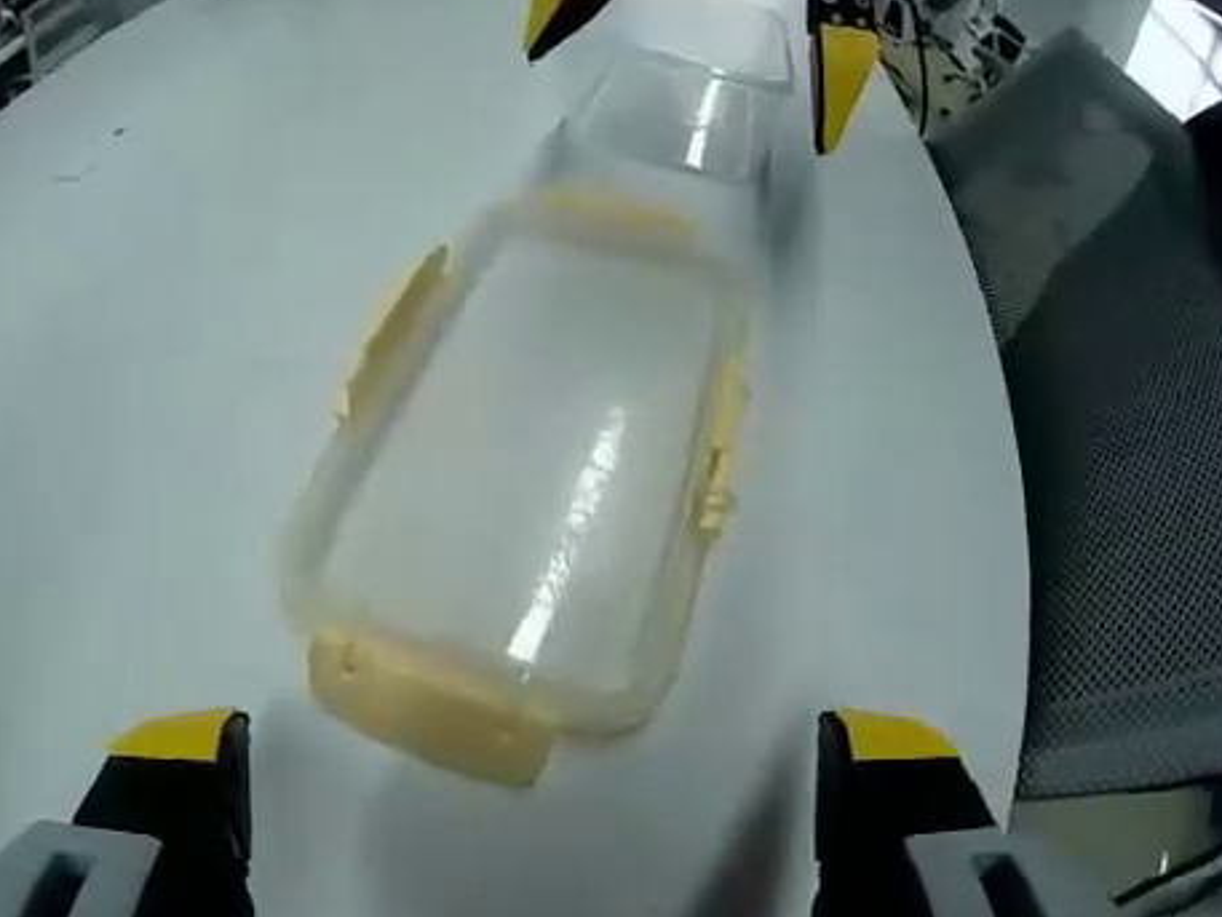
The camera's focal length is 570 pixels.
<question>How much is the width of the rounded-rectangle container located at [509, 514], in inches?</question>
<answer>4.7 inches or so.</answer>
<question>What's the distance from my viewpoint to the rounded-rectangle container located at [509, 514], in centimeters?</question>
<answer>Around 15.8 centimeters.</answer>
